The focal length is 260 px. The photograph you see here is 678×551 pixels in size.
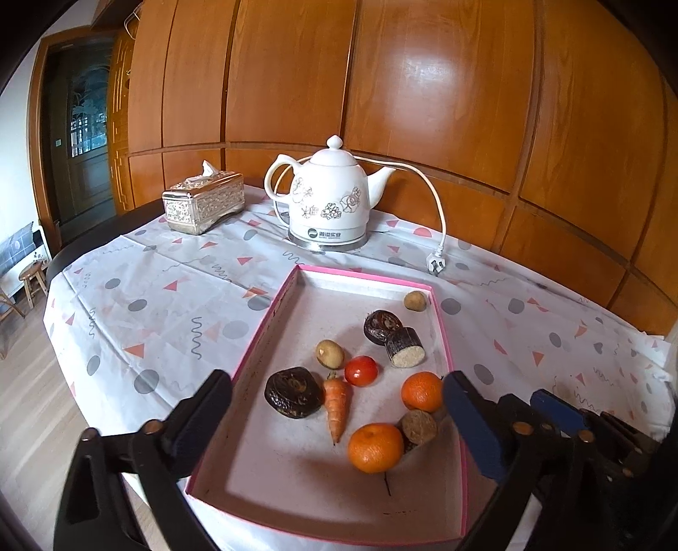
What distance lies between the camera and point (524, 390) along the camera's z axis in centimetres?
23.7

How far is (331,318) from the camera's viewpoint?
12.03 inches

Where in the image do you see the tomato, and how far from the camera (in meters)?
[360, 370], 0.223 meters

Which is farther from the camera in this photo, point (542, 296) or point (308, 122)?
point (308, 122)

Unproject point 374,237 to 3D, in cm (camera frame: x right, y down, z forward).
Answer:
(7.6, -11.7, 51.2)

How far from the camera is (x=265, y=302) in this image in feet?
1.056

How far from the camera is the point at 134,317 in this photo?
26.6cm

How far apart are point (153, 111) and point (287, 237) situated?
89.1cm

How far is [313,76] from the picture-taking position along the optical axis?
16.99 inches

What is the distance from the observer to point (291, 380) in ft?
0.660

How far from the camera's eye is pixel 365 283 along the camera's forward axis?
0.341 meters

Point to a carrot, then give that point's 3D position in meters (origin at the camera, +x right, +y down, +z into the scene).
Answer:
(338, 402), at (0.001, 0.087, 0.201)

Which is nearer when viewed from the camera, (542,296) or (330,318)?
(330,318)

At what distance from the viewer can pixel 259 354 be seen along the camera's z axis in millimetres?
243

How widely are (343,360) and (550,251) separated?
1.692 feet

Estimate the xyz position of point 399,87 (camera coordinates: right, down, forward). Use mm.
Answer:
(126, -415, 387)

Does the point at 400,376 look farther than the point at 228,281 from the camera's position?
No

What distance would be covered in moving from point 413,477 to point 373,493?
34mm

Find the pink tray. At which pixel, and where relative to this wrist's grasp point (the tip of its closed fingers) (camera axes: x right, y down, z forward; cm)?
(262, 334), offset (-7.3, 0.4, 11.7)

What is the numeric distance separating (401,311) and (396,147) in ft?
1.163
